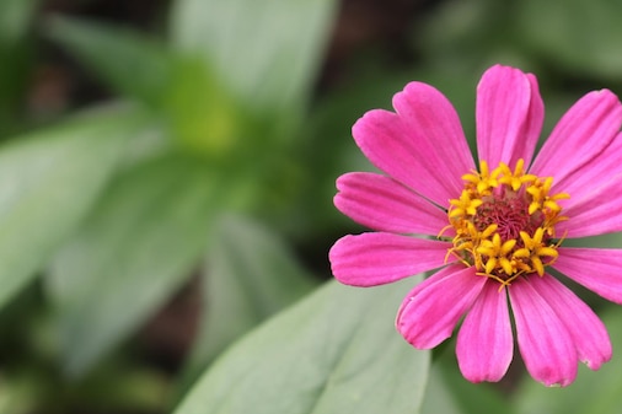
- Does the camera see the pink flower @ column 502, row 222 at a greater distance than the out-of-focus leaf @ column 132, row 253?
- No.
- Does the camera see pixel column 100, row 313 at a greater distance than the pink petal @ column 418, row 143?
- Yes.
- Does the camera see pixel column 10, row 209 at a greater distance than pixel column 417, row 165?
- Yes.
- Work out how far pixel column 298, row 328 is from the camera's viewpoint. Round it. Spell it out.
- Twenty-four centimetres.
